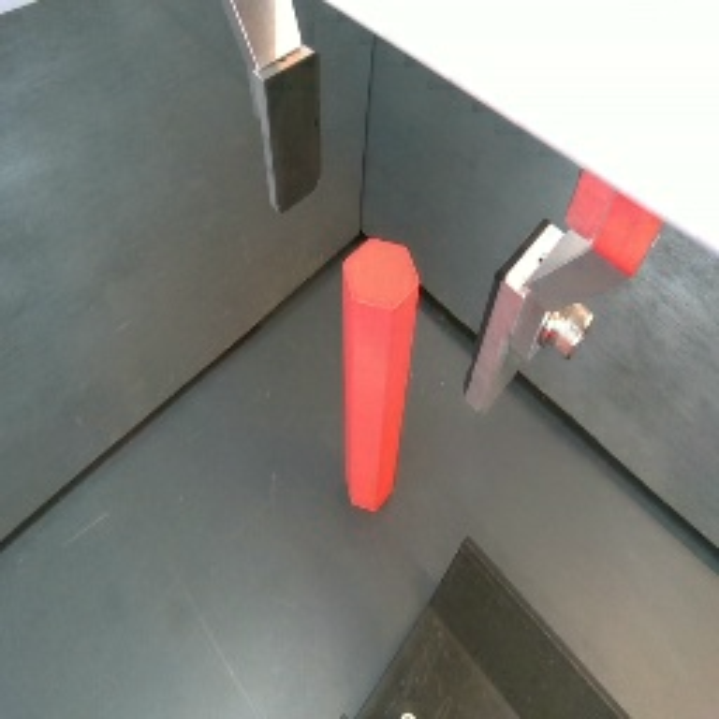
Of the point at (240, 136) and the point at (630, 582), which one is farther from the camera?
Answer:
point at (240, 136)
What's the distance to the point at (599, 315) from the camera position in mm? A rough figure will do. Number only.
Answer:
308
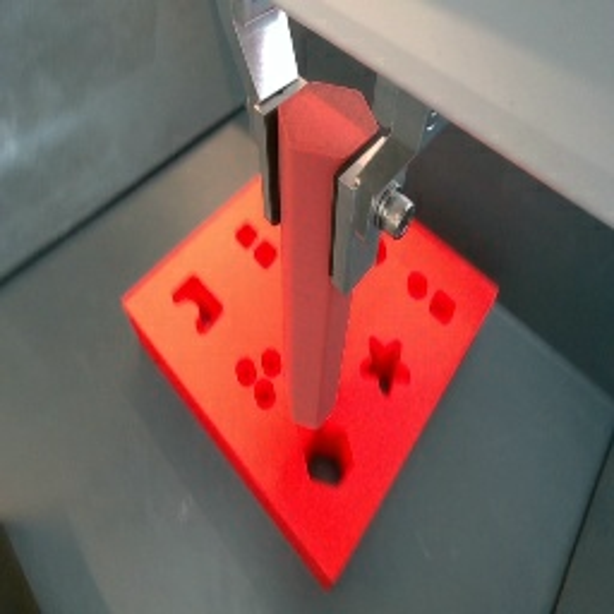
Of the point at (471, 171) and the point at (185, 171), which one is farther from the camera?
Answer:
point at (185, 171)
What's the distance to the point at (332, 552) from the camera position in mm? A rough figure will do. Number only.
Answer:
234
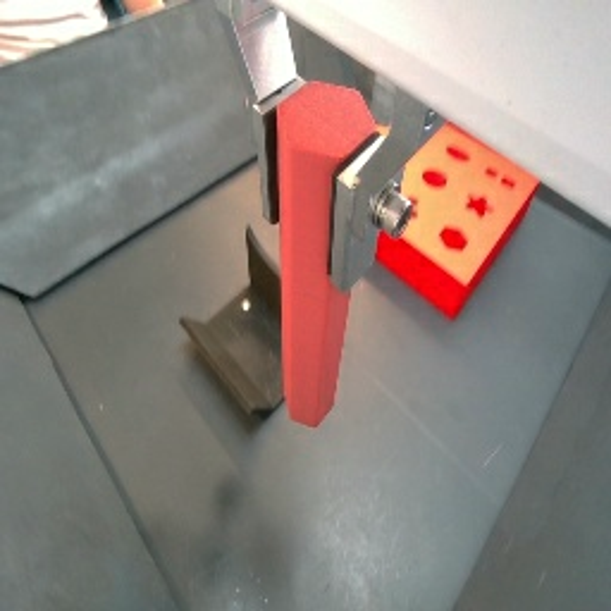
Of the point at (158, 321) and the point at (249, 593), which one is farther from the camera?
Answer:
point at (158, 321)
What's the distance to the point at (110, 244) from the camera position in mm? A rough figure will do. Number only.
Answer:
506
